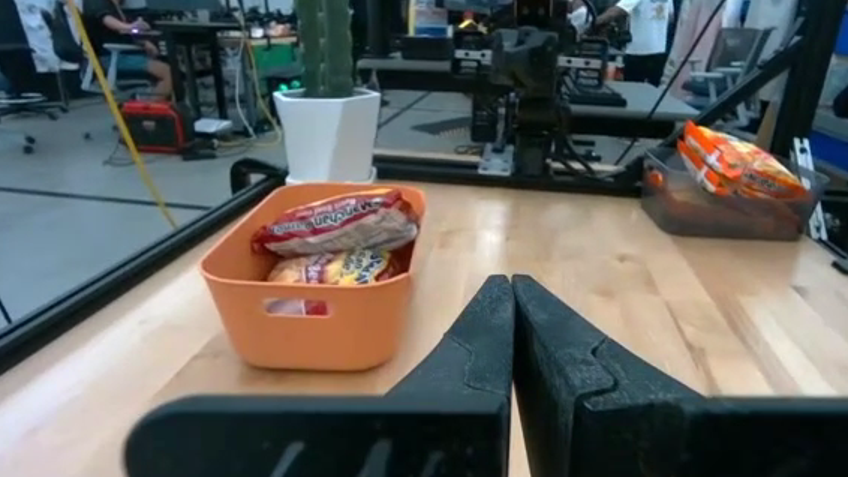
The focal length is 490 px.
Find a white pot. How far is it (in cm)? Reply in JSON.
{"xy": [330, 126], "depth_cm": 61.9}
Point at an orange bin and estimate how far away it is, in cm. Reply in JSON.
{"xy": [346, 341], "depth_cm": 32.7}
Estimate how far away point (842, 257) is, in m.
0.56
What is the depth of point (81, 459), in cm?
26.9
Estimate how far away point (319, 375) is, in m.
0.34
